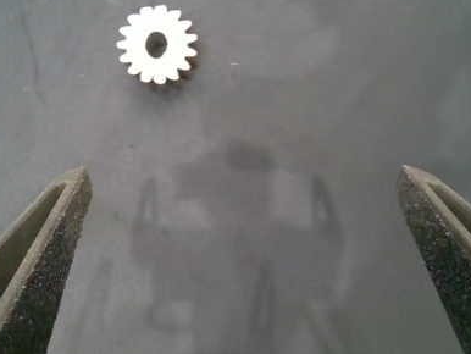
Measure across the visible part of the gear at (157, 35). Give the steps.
Real size ≈ 4.1 cm
Endpoints: (154, 82), (160, 5)
Size in the image = √((160 - 154)² + (82 - 5)²) = 77 px
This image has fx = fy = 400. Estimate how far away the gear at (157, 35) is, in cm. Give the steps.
Depth = focal length × real size / size in the image = 400 × 4.1 / 77 = 21.3 cm
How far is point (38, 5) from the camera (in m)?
0.244
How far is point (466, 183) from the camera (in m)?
0.239
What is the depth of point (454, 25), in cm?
23.0
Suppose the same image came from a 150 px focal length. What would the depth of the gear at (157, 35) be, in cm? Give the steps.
Depth = focal length × real size / size in the image = 150 × 4.1 / 77 = 8.0 cm
